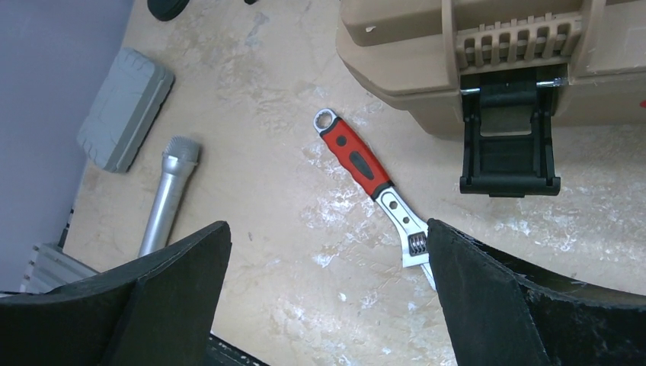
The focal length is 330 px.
From the image, estimate how long the grey case really is. In mm, please.
It's about 196 millimeters long.
